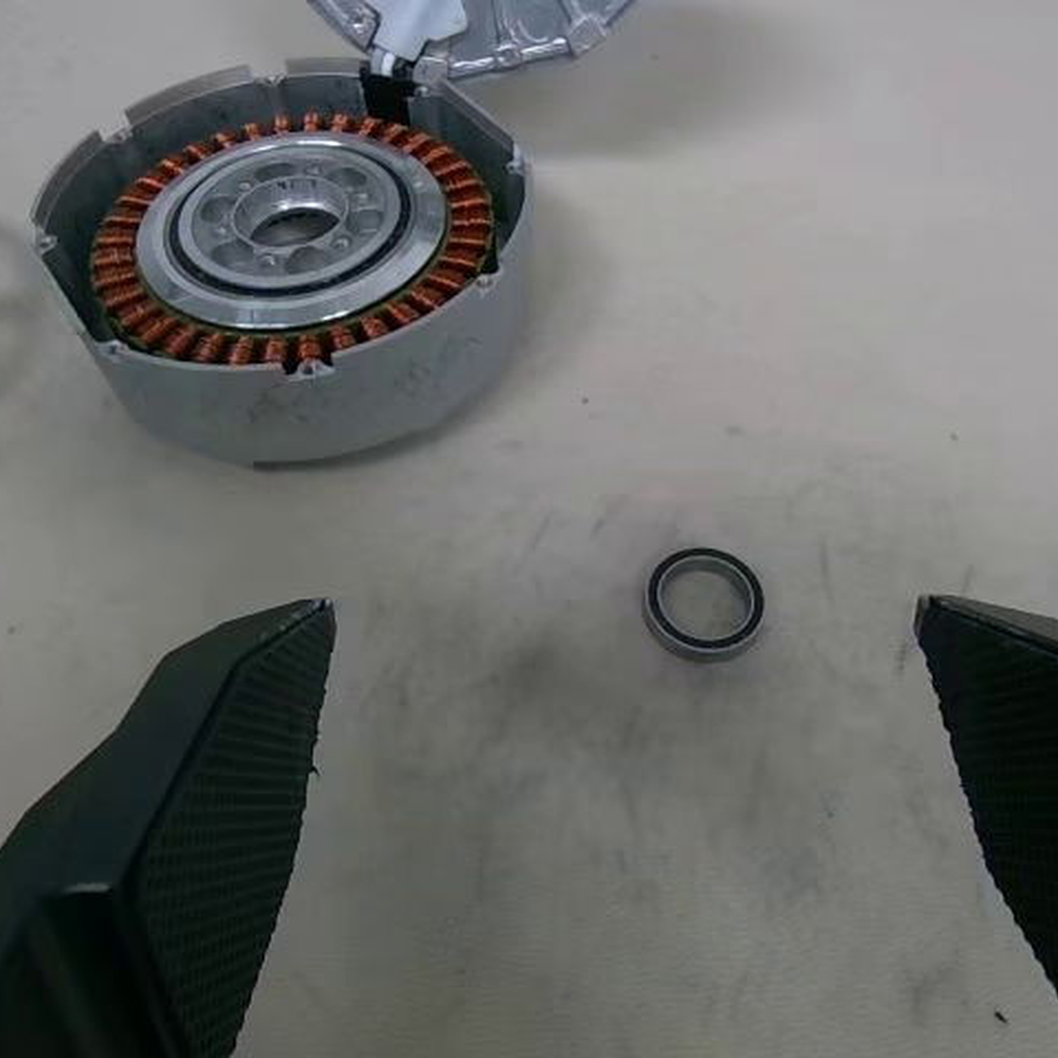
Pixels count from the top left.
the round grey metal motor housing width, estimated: 85 mm
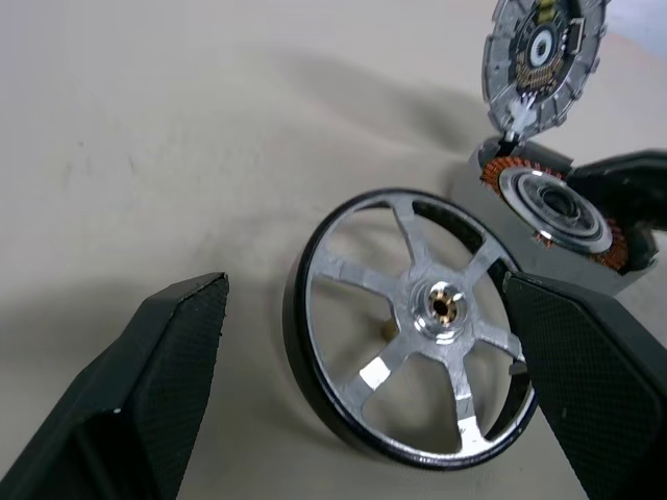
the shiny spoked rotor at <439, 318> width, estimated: 61 mm
